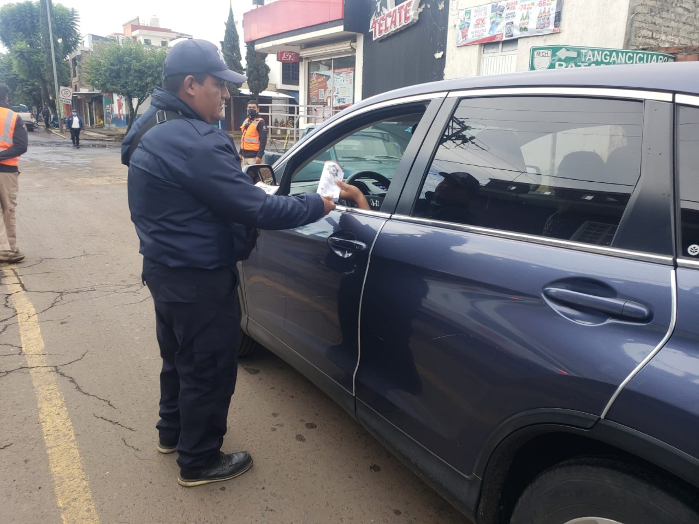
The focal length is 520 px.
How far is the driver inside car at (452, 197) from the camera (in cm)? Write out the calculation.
Endpoints: (460, 171), (452, 222)
True span ≈ 19.5 cm
Apparent span = √((460 - 452)² + (222 - 171)²) = 52 px
Depth = focal length × true span / apparent span = 520 × 19.5 / 52 = 195.0 cm
